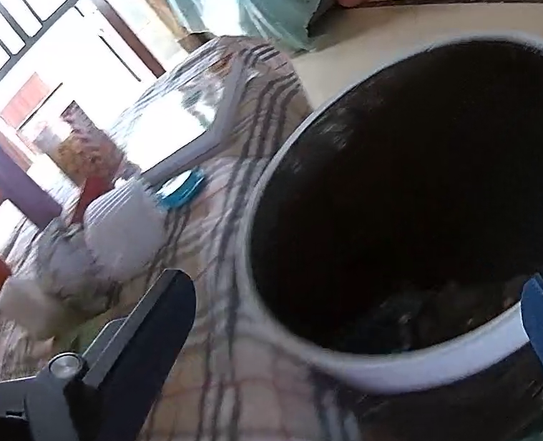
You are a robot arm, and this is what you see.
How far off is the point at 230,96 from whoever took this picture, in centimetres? approximately 46 cm
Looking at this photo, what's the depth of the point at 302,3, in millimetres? approximately 1687 mm
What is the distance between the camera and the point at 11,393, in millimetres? approximately 74 mm
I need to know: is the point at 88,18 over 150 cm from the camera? yes
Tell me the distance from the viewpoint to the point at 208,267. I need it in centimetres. approximately 27 cm
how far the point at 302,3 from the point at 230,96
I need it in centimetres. approximately 146 cm
